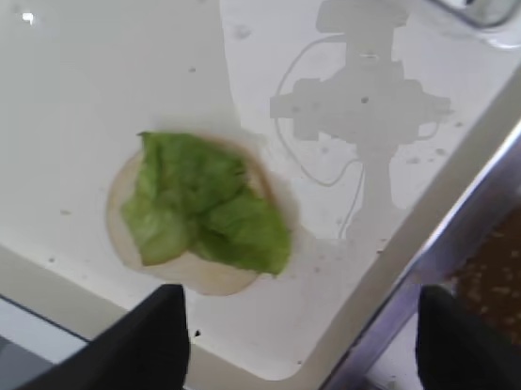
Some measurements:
The side of the gripper that the ruffled bright green lettuce leaf at (203,203) is on is the left.
From where the picture was taken, the ruffled bright green lettuce leaf at (203,203) is about 21.6 cm away.
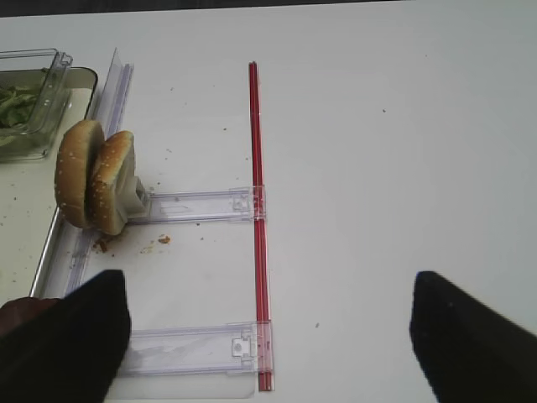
The side of the gripper that the sesame buns at (96,176) is on is the left.
From where the picture was taken, the sesame buns at (96,176) is about 32.5 cm away.
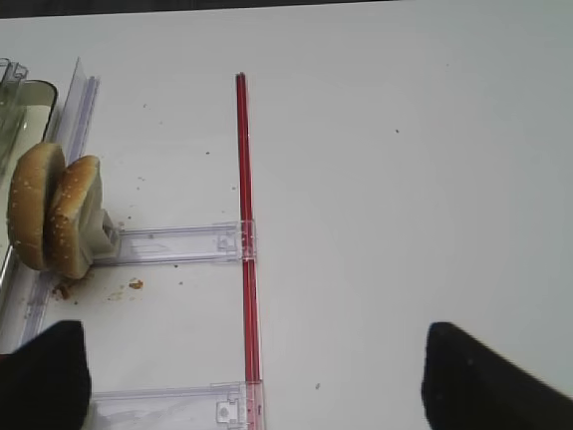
From where the picture was taken, the red strip at (246,250) is about 40.3 cm away.
